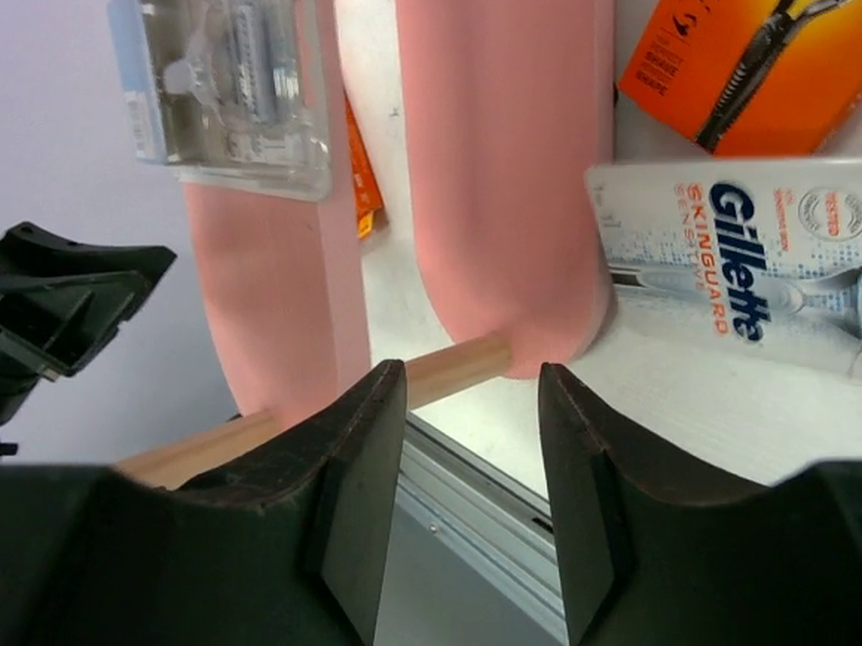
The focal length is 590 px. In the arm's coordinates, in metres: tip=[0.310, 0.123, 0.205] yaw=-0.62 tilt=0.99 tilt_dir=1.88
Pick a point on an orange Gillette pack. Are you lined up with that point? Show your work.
Orange Gillette pack: at (775, 28)
Going straight down, the gripper lands at: (765, 249)
Error right in the picture ≈ -0.016 m
Error up in the picture ≈ 0.088 m
Picture right, in the arm's axes = (cos(yaw), sin(yaw)) = (cos(-0.62), sin(-0.62)) = (0.814, -0.581)
Picture up, in the arm's axes = (-sin(yaw), cos(yaw)) = (0.581, 0.814)
Move = error right · picture right + error up · picture up = -0.016 · (0.814, -0.581) + 0.088 · (0.581, 0.814) = (0.038, 0.081) m
Target = tip + move = (0.310, 0.123) + (0.038, 0.081) = (0.348, 0.204) m
Length of the move = √(0.038² + 0.081²) = 0.089 m
Lined up (within 0.02 m)? 0.089 ≥ 0.02, so no
